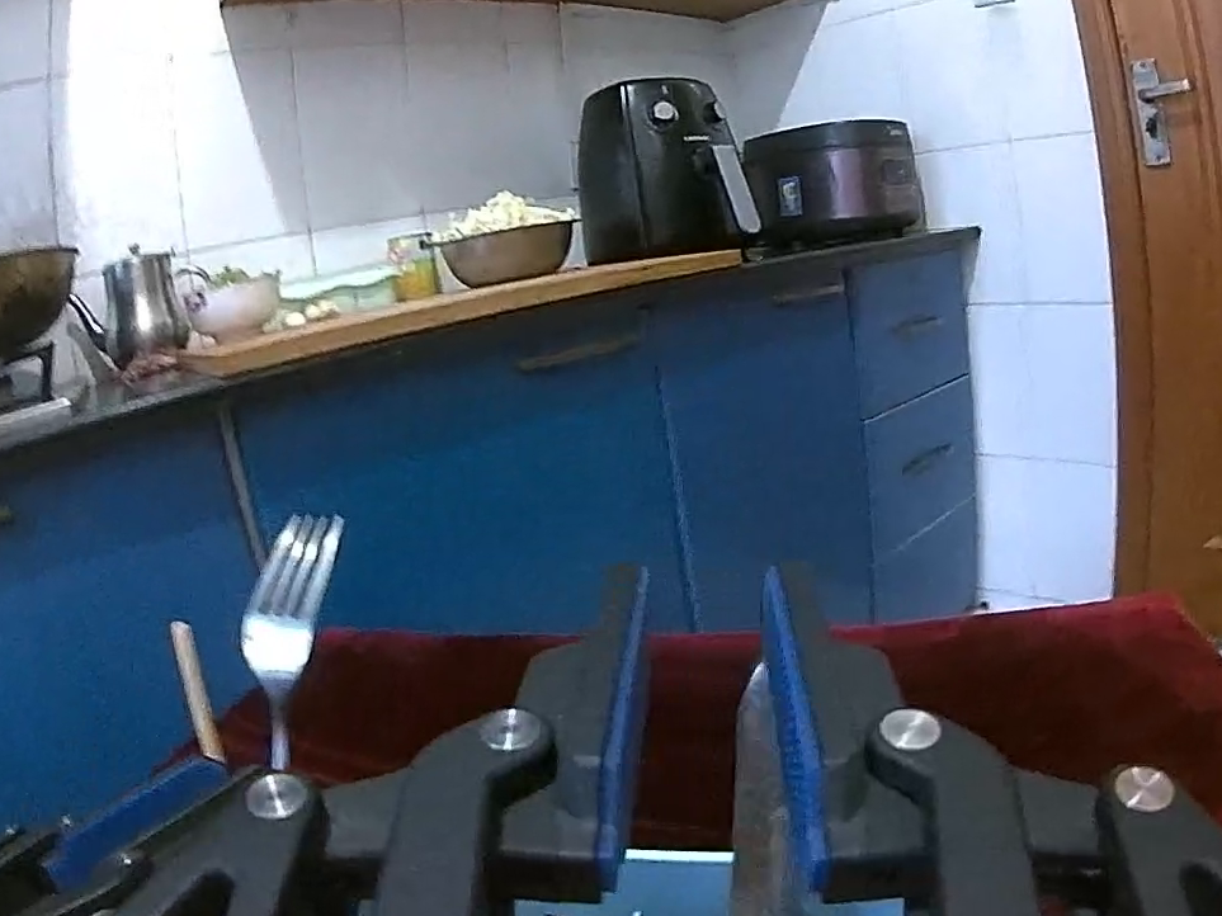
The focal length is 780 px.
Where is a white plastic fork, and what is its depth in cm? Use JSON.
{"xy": [287, 595], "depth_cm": 18.8}
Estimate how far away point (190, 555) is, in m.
0.53
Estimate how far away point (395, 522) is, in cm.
66.2
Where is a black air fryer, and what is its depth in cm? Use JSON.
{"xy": [660, 166], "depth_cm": 110.7}
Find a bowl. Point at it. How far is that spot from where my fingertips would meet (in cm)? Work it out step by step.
Where the fingertips would meet: pixel (707, 600), depth ≈ 12.9 cm
Bowl: pixel (525, 253), depth ≈ 97.1 cm
Ahead = object depth - fingertip depth = 97.1 - 12.9 = 84.2 cm
Right of the fingertips ≈ -22.5 cm
Down from the fingertips ≈ -20.7 cm
Straight-line distance = sqrt(ahead^2 + right^2 + down^2) = sqrt(84.2^2 + (-22.5)^2 + (-20.7)^2) = 89.6 cm
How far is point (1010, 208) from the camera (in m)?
1.30
